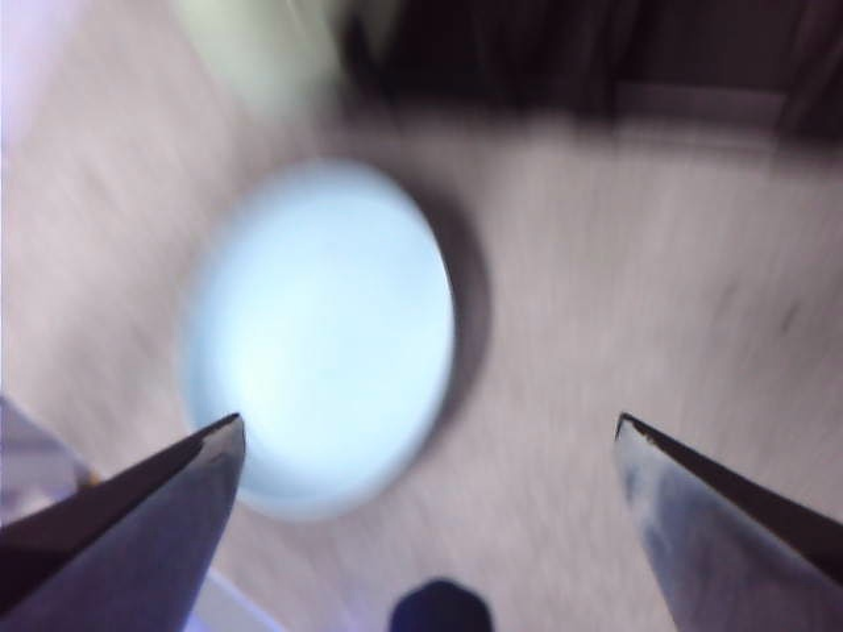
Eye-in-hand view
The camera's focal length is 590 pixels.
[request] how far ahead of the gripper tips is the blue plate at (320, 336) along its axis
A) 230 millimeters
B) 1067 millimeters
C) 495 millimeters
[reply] A) 230 millimeters
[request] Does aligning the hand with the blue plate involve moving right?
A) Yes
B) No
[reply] B) No
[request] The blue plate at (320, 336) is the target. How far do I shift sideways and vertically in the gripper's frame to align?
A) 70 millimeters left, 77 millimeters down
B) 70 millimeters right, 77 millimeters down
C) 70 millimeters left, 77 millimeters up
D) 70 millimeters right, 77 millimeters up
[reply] A) 70 millimeters left, 77 millimeters down
